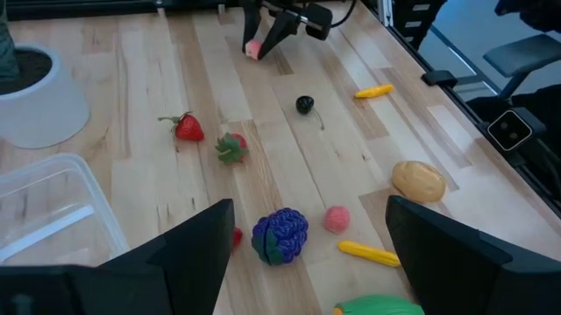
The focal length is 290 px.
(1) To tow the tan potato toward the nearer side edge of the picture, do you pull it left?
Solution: no
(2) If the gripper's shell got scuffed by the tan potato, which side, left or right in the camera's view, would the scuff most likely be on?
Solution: right
